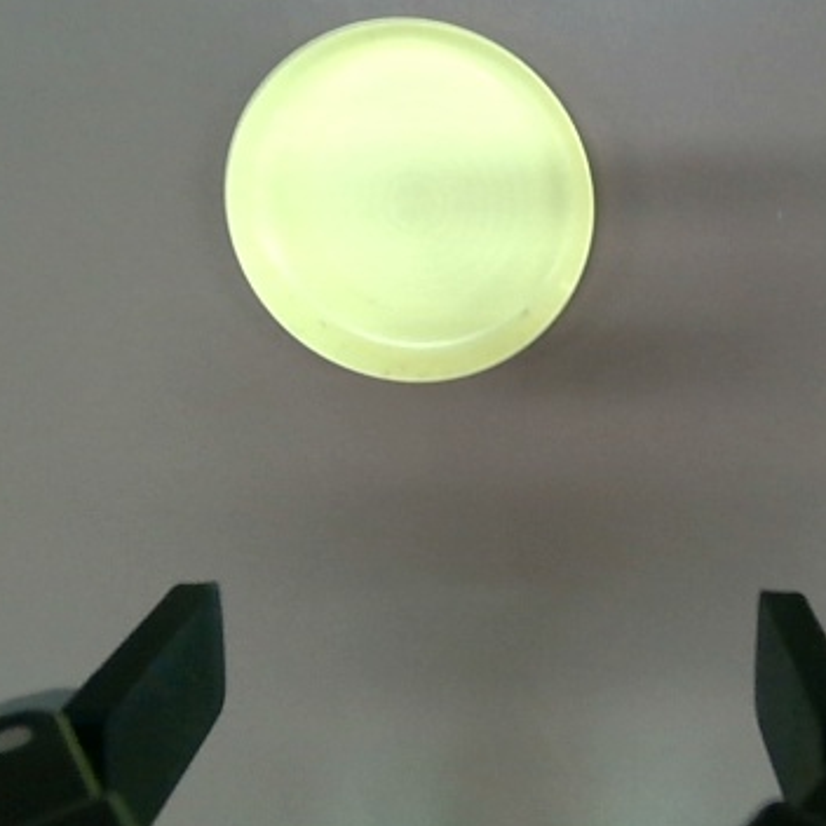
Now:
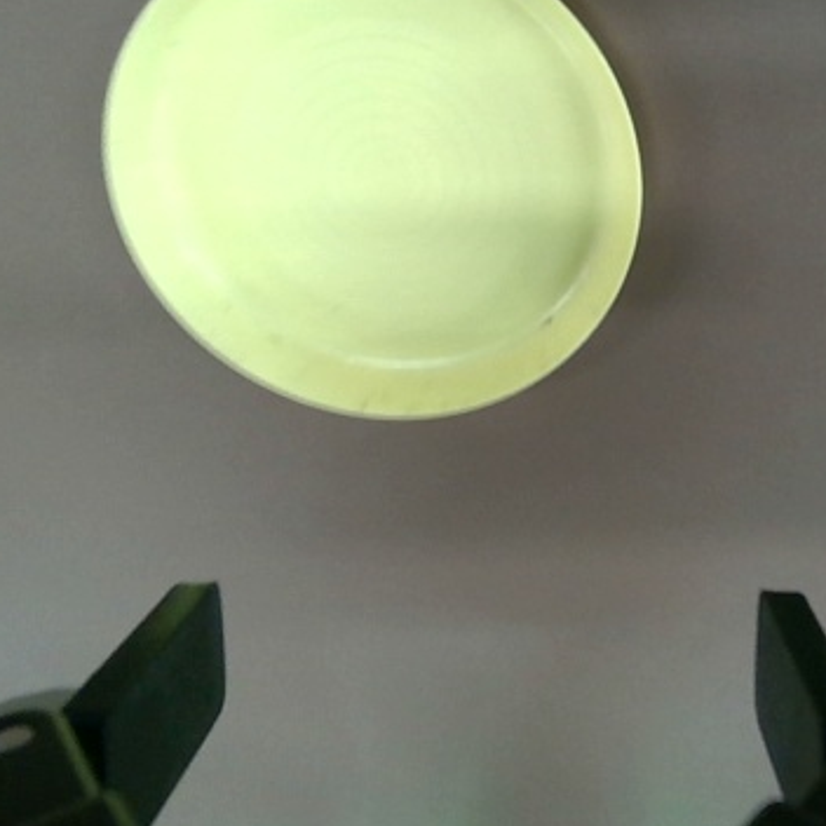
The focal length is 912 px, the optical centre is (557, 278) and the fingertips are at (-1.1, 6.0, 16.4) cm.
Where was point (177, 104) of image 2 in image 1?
[277, 146]
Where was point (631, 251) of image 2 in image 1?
[584, 261]
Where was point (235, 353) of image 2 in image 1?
[295, 329]
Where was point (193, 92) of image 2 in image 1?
[290, 138]
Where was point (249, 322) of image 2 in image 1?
[307, 309]
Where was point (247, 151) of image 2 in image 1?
[322, 182]
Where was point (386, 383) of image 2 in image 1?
[404, 358]
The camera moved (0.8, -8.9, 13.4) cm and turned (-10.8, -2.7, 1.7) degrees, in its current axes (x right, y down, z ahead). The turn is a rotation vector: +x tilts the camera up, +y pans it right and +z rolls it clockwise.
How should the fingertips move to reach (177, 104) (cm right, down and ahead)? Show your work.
Same point in image 1: (277, 146)
Lens distortion: small
With the camera's turn undone = (277, 146) rotated by (10.8, 2.7, -1.7) degrees = (305, -25)
Parallax in y = -25 - 104 = -129 px
Pixels from centre = -25 - 278 = -303 px
Depth = (focal length × move down - pixels from centre × move ahead) / parallax = (912 × (-8.9) - (-303) × 13.4) / (-129) = (-8116.8 - (-4060.2)) / (-129) = -4056.6 / (-129) = 31.4 cm
Right of the camera = (x - centre x) × depth / focal length = (177 - 557) × 31.4 / 912 = -13.1 cm
Down from the camera = (y - centre y) × depth / focal length = (104 - 278) × 31.4 / 912 = -6.0 cm
From the fingertips = (right, down, depth) - fingertips = (-13.1, -6.0, 31.4) - (-1.1, 6.0, 16.4) = (-12.0, -12.0, 15.0) cm
Would the fingertips close on that exact spot? no
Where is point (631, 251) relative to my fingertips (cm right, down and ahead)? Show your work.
Same point in image 1: (584, 261)
Lens distortion: small
With the camera's turn undone = (584, 261) rotated by (10.8, 2.7, -1.7) degrees = (625, 85)
Parallax in y = 85 - 251 = -166 px
Pixels from centre = 85 - 278 = -193 px
Depth = (focal length × move down - pixels from centre × move ahead) / parallax = (912 × (-8.9) - (-193) × 13.4) / (-166) = (-8116.8 - (-2586.2)) / (-166) = -5530.6 / (-166) = 33.3 cm
Right of the camera = (x - centre x) × depth / focal length = (631 - 557) × 33.3 / 912 = 2.7 cm
Down from the camera = (y - centre y) × depth / focal length = (251 - 278) × 33.3 / 912 = -1.0 cm
From the fingertips = (right, down, depth) - fingertips = (2.7, -1.0, 33.3) - (-1.1, 6.0, 16.4) = (3.8, -7.0, 16.9) cm
Would the fingertips close on that exact spot? no
